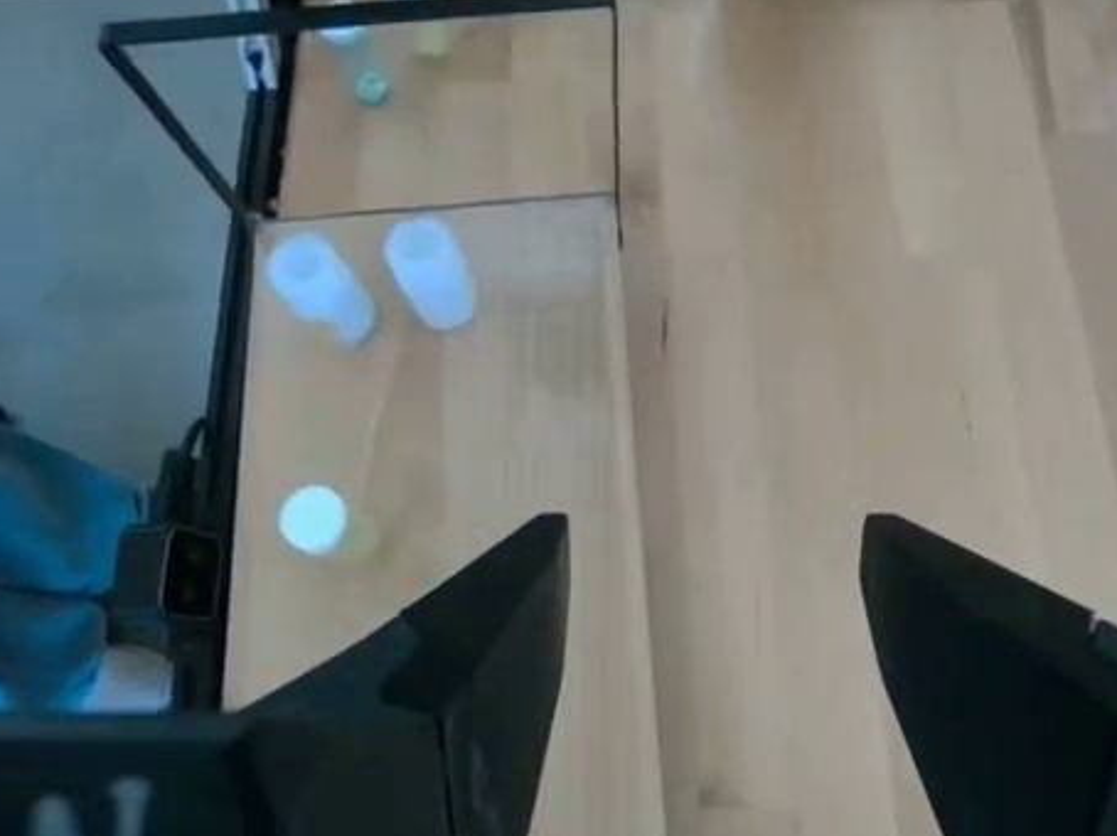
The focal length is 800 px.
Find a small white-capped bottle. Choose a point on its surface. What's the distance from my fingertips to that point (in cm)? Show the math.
Where the fingertips would meet: at (702, 561), depth ≈ 10.9 cm
Small white-capped bottle: at (424, 259), depth ≈ 35.5 cm
Ahead = object depth - fingertip depth = 35.5 - 10.9 = 24.6 cm
Right of the fingertips ≈ -10.1 cm
Down from the fingertips ≈ -9.3 cm
Total distance = √(ahead² + right² + down²) = √(24.6² + (-10.1)² + (-9.3)²) = 28.2 cm
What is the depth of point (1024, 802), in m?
0.071
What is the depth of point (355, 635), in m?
0.365
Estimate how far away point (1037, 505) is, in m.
0.423
